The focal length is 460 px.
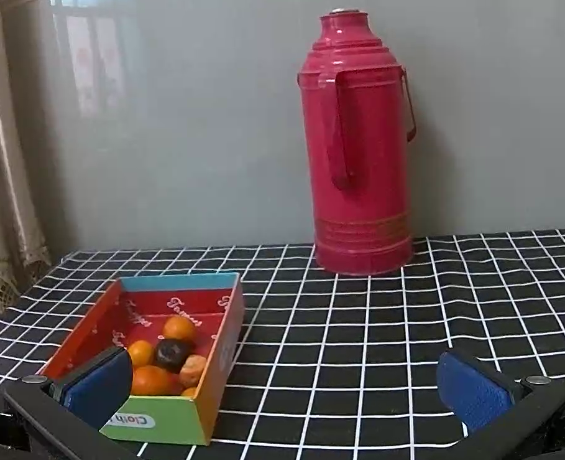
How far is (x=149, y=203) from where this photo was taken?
83.7 centimetres

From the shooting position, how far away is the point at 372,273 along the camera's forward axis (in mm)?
645

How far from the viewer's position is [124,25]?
28.93 inches

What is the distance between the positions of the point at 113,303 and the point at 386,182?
0.388 metres

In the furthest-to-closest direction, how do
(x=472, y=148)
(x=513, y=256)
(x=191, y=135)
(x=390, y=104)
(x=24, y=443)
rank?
(x=191, y=135)
(x=472, y=148)
(x=513, y=256)
(x=390, y=104)
(x=24, y=443)

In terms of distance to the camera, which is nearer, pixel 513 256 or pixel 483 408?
pixel 483 408

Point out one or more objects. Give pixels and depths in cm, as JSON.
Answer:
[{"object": "box", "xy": [219, 345], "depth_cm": 42.8}]

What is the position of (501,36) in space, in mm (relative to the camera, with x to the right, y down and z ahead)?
(346, -308, 635)

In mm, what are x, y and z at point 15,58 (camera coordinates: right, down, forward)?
(-544, -350, 790)

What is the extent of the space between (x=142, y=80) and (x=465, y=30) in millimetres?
549

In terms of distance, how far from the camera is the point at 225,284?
568 millimetres

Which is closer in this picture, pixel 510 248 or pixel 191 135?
pixel 510 248

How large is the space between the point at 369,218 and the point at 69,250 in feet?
2.078

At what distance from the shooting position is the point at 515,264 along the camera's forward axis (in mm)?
611

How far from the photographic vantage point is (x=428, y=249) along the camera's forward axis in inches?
27.32

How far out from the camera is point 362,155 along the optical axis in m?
0.590

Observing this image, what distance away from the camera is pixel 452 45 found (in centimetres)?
65.6

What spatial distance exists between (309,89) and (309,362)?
1.134 ft
